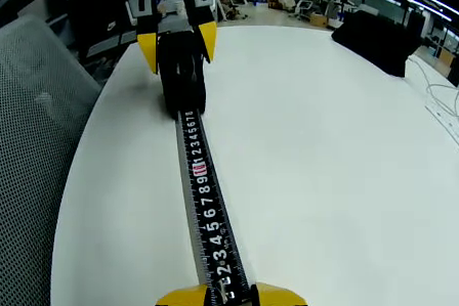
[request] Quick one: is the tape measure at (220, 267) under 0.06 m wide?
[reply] yes
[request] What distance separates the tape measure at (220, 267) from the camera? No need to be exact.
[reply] approx. 12 cm
